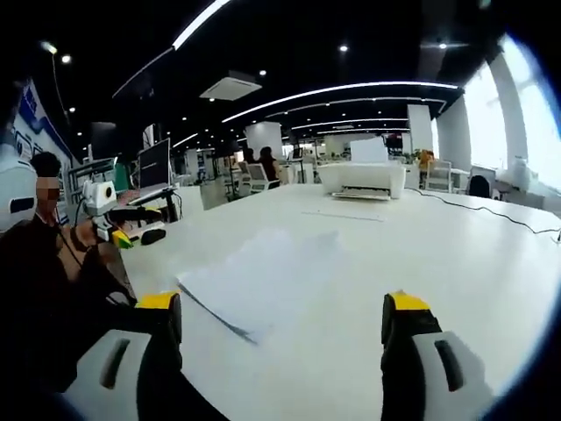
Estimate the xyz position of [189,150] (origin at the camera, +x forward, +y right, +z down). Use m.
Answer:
(5.020, -2.851, -1.958)

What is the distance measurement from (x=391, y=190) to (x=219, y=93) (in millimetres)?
3657

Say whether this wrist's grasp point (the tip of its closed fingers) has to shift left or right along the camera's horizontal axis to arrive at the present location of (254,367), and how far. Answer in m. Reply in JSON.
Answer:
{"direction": "left", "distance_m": 0.039}

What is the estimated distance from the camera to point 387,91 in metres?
3.637

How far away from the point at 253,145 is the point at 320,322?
19.805 feet

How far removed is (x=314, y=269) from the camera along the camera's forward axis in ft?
1.047

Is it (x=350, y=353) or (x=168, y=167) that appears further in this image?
(x=168, y=167)

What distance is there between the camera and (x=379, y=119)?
4.997m

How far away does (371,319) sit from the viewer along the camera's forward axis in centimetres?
18.6

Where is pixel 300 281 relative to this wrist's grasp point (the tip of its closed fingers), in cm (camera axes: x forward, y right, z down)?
(16.0, 2.0, 5.7)

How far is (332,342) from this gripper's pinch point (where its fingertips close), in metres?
0.109

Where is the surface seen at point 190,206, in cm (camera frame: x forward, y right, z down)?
(207.7, -111.2, -8.2)

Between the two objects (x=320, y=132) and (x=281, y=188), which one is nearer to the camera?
(x=281, y=188)

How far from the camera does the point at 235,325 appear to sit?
8.04 inches

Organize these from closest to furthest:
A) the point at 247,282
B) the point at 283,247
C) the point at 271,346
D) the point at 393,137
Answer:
1. the point at 271,346
2. the point at 247,282
3. the point at 283,247
4. the point at 393,137

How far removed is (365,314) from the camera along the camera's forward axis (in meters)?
0.197

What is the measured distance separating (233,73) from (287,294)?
351.9 cm

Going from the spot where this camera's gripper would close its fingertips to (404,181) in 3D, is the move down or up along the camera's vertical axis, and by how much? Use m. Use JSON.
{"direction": "up", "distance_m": 0.192}

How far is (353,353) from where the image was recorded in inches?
5.69

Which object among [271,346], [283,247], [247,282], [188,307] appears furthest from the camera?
[283,247]

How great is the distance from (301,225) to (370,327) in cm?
37.8

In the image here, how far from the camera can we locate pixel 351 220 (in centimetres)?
53.3

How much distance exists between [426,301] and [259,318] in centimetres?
24.0

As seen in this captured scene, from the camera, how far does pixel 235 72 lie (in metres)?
2.515

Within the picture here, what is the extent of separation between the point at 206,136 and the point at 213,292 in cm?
585.7

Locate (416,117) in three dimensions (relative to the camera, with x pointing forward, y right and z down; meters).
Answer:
(3.792, 3.979, -2.801)

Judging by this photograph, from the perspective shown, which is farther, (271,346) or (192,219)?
(192,219)
